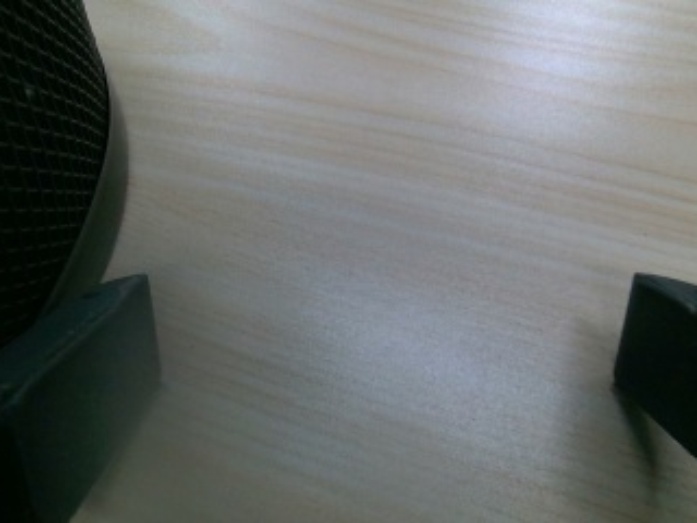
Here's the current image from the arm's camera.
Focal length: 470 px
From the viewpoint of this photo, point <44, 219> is 81 mm away.
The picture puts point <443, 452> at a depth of 94 mm.
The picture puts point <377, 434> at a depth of 95 mm.
